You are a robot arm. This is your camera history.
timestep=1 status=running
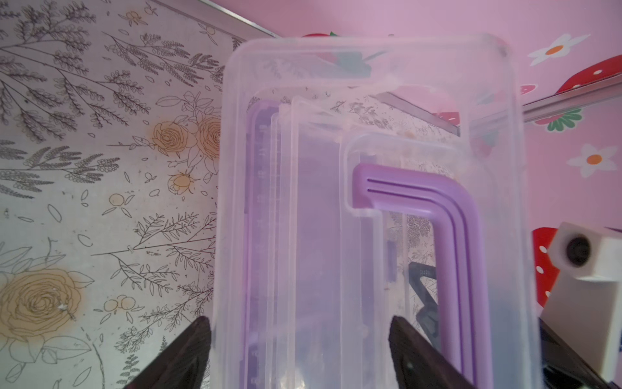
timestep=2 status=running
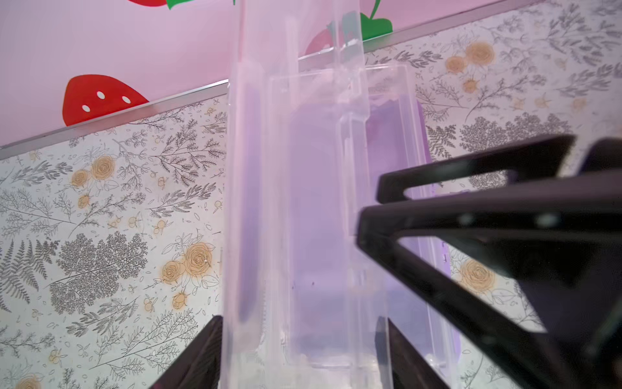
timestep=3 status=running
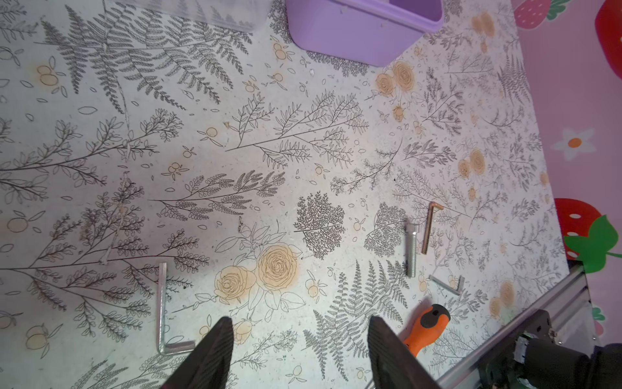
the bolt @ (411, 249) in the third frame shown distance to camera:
263 millimetres
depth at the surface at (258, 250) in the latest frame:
198 millimetres
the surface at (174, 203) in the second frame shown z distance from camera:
329 millimetres
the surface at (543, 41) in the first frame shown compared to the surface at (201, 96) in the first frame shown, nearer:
the surface at (201, 96) in the first frame shown
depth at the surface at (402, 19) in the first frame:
277 millimetres
